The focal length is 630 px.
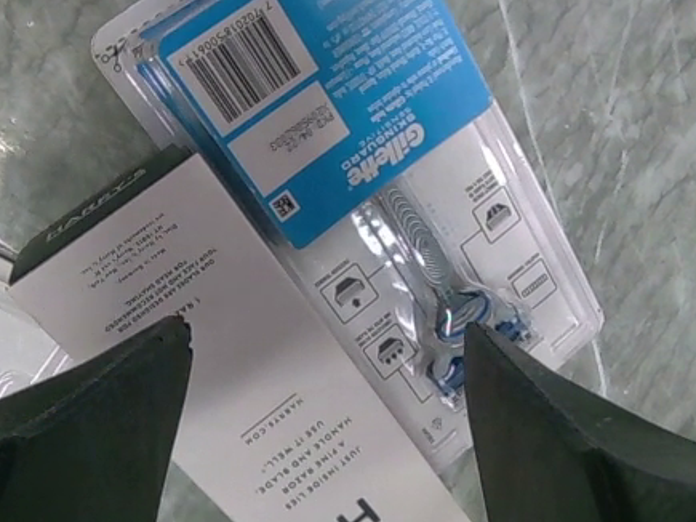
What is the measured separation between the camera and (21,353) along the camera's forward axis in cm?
18.4

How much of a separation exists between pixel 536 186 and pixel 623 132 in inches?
1.86

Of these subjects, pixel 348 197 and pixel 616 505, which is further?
pixel 348 197

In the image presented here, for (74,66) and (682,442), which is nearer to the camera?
(682,442)

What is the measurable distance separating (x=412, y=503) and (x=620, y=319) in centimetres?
12.9

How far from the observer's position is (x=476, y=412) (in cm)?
13.4

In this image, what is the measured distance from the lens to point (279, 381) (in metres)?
0.177

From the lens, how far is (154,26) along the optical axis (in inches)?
6.80

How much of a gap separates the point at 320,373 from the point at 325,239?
0.049 metres

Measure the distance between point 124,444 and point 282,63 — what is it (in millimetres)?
110

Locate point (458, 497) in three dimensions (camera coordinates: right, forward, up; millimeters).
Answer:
(46, 258, -97)

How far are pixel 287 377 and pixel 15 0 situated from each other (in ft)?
0.410

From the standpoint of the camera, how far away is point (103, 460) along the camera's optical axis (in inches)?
3.93

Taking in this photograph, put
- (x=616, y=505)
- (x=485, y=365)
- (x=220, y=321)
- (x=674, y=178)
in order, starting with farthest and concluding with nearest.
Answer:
(x=674, y=178), (x=220, y=321), (x=485, y=365), (x=616, y=505)

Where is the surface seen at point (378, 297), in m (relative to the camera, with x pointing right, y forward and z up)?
(0.011, 0.222, -0.013)

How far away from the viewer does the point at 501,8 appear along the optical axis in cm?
21.8

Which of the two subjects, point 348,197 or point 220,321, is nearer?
point 220,321

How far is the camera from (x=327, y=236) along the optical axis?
0.210 metres

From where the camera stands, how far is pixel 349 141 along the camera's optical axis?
184 mm

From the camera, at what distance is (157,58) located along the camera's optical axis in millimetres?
162

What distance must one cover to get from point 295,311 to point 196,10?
0.277 ft

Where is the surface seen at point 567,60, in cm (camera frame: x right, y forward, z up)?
(8.2, 23.2, 7.5)

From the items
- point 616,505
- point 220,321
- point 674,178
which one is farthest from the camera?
point 674,178
